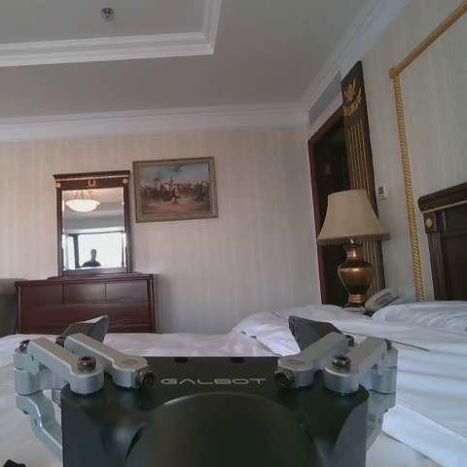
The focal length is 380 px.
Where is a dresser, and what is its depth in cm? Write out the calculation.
Location: (51, 304)
Edge pixels: (18, 305), (154, 302)
Apparent span = sqrt((154 - 18)^2 + (305 - 302)^2) = 136 px
True span ≈ 111.4 cm
Depth = focal length * true span / apparent span = 380 * 111.4 / 136 = 311.3 cm
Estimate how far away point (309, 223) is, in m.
3.644
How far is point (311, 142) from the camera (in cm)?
354.9
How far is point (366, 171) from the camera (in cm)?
257.2
